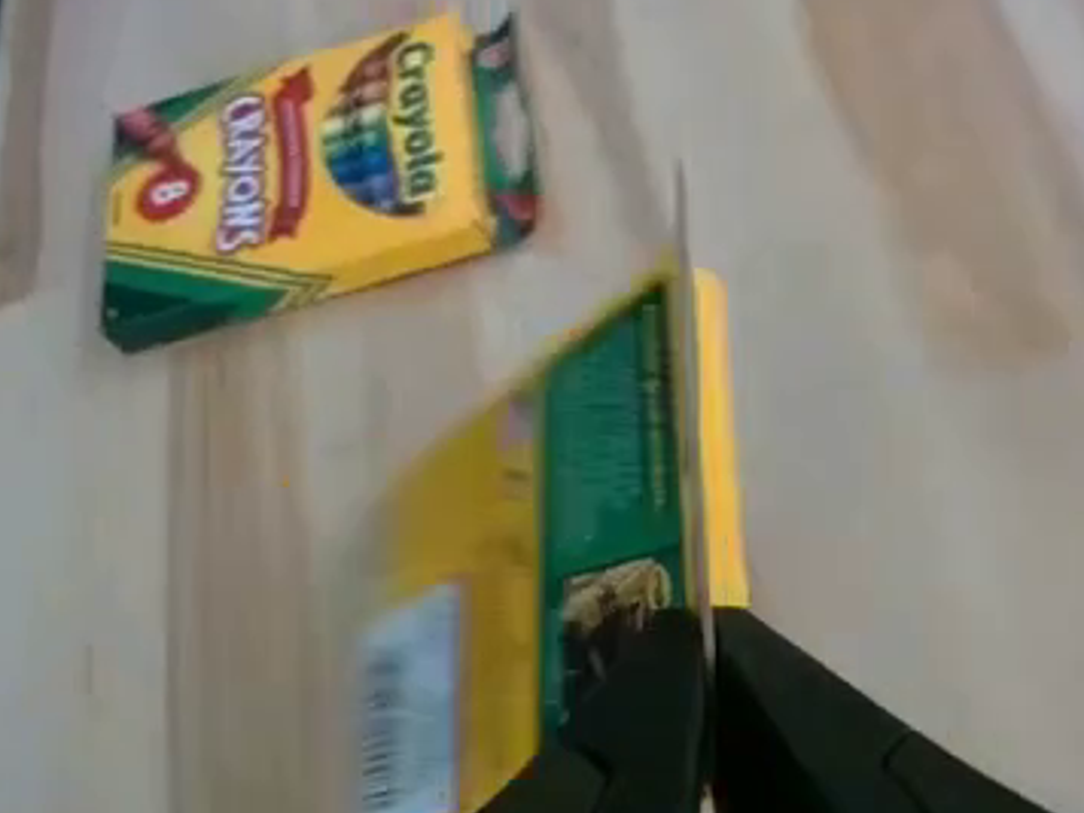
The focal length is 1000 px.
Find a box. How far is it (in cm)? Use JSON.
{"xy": [330, 175], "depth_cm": 23.6}
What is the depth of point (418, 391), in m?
0.220
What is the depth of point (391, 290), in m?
0.232
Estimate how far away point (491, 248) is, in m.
0.229
